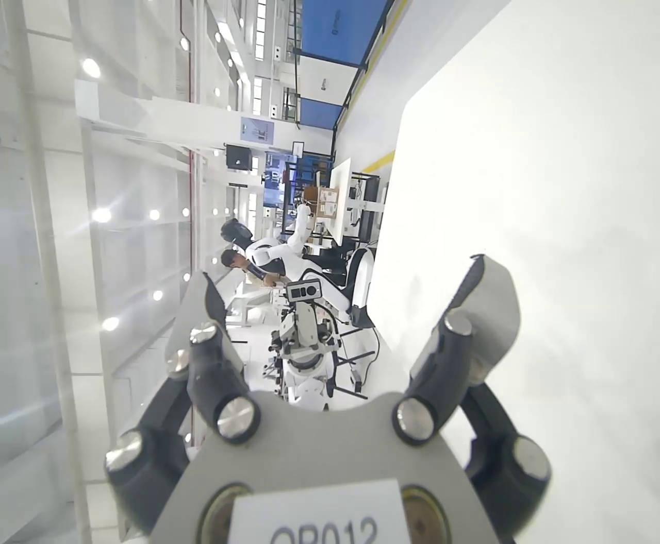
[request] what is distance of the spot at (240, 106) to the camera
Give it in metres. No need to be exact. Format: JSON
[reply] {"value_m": 5.1}
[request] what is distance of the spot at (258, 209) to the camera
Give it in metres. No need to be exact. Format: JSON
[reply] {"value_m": 5.3}
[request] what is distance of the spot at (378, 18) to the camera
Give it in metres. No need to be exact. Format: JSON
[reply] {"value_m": 2.5}
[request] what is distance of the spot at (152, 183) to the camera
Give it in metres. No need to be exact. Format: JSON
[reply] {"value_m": 3.5}
